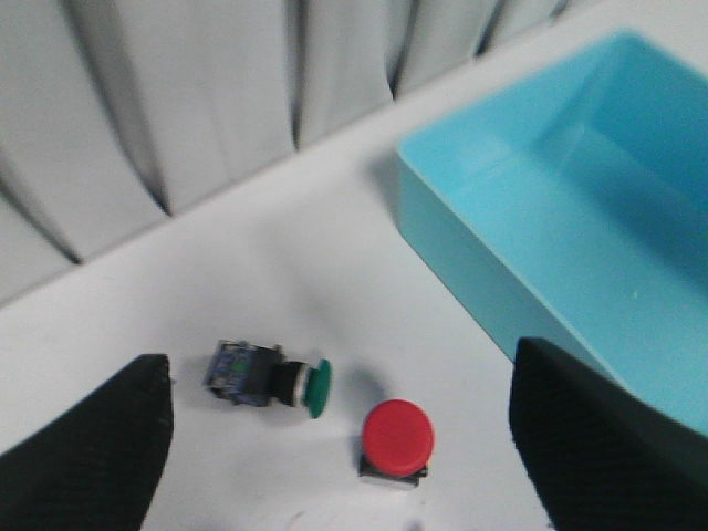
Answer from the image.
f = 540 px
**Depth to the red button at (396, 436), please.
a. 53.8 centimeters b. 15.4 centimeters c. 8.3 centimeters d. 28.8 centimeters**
d. 28.8 centimeters

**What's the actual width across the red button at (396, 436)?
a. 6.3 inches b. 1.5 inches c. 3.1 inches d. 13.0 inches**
b. 1.5 inches

